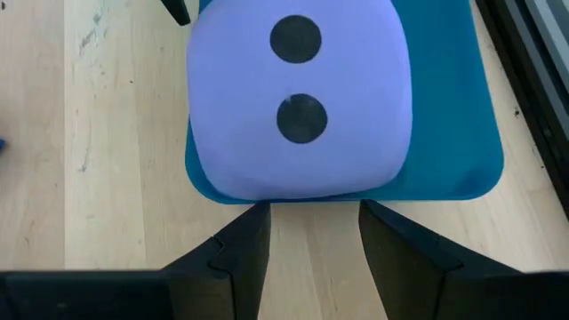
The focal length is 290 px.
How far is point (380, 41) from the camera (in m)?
0.090
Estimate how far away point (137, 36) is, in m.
0.206
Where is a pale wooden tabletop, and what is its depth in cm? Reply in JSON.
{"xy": [99, 151], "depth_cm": 18.0}
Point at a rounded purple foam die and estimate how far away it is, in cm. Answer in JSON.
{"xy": [301, 99], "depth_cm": 8.9}
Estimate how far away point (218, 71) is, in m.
0.091
